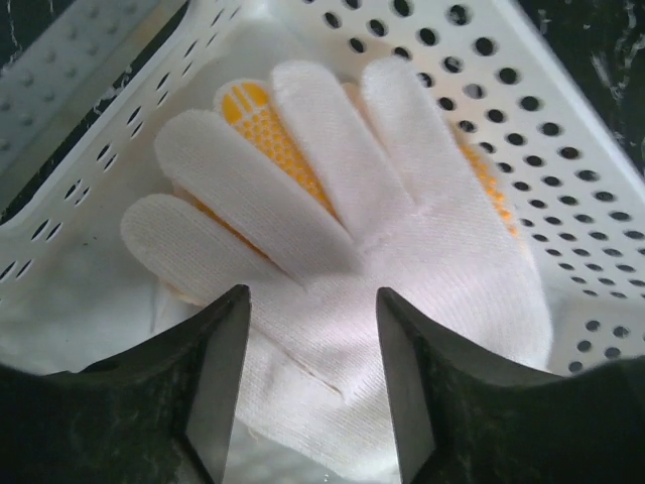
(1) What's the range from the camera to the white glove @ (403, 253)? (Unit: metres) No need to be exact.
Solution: 0.16 metres.
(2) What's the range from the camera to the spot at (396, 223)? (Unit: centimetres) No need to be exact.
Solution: 15 centimetres.
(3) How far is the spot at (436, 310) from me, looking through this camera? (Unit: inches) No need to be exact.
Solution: 6 inches.
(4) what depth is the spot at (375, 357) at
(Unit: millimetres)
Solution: 173 millimetres.
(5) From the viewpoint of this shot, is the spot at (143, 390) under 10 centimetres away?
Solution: Yes.
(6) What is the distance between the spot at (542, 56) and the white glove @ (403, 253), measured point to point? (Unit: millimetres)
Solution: 85 millimetres.
